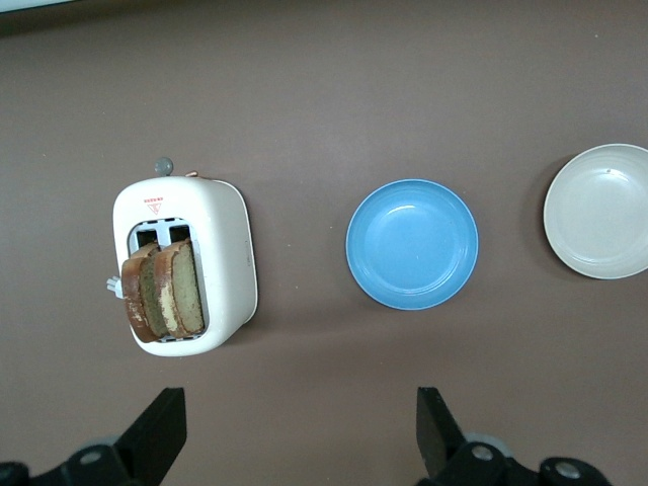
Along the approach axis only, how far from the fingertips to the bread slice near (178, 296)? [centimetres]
26.0 cm.
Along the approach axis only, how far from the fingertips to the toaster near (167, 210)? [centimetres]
30.9 cm.
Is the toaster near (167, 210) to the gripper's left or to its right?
Left.
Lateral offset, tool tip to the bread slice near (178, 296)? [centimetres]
Left: 15.1 cm.
